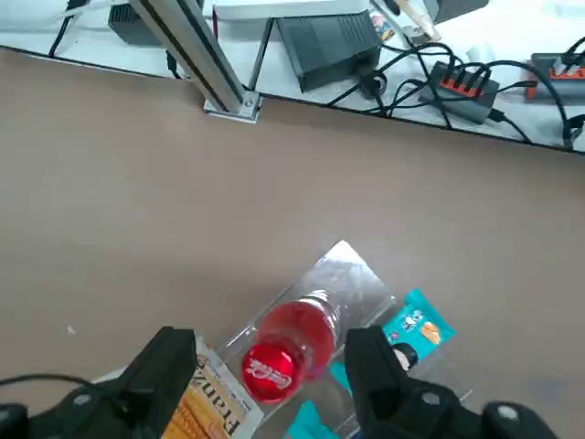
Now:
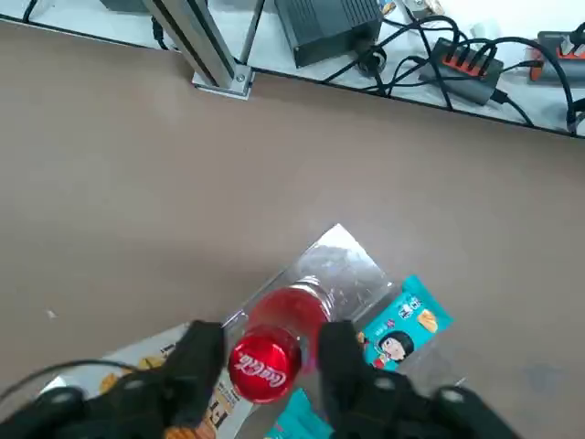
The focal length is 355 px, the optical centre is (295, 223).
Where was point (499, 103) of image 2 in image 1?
[496, 122]
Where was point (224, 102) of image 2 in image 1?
[234, 126]
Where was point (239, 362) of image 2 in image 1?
[249, 367]
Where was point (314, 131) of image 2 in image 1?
[320, 151]
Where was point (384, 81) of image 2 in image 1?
[385, 103]
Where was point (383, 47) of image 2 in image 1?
[383, 71]
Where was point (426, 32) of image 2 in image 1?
[423, 56]
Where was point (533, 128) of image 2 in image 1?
[531, 144]
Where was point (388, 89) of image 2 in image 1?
[389, 110]
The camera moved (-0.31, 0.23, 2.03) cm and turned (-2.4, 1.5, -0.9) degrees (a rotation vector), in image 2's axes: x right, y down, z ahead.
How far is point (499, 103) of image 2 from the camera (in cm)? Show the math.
Same point in image 1: (496, 122)
Lens distortion: small
Corrected for the turn = (496, 122) rotated by (2.4, -1.5, 0.9) degrees = (488, 110)
Disparity in x = 488 - 499 = -11 px
Pixels from centre = 488 - 295 = 193 px
Depth = (focal length * move right - pixels from centre * move ahead) / disparity = (355 * (-0.31) - 193 * 2.03) / (-11) = (-110.05 - 391.79) / (-11) = -501.84 / (-11) = 45.6 cm
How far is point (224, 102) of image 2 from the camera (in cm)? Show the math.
Same point in image 1: (234, 126)
Lens distortion: small
Corrected for the turn = (234, 126) rotated by (2.4, -1.5, 0.9) degrees = (225, 108)
Disparity in y = 108 - 102 = 6 px, too small to triangulate
Depth by eye ~ 50.5 cm
